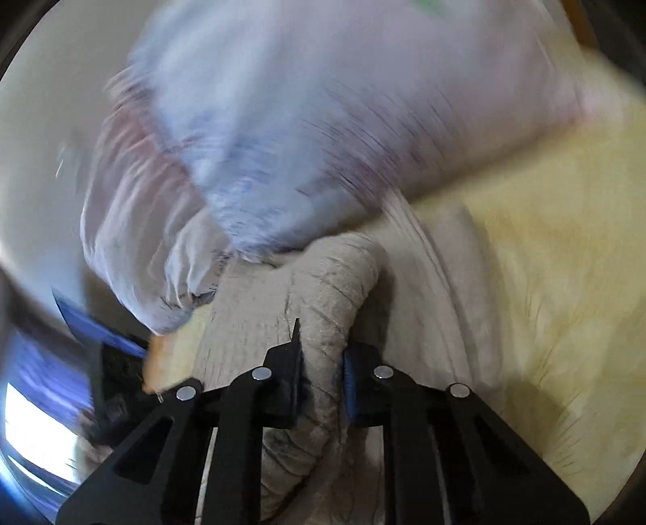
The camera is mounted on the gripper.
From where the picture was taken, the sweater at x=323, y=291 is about 11.6 centimetres away.
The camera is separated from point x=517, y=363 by 9.0 centimetres.
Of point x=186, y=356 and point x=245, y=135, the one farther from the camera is point x=186, y=356.
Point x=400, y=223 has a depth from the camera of 15.9 centimetres.
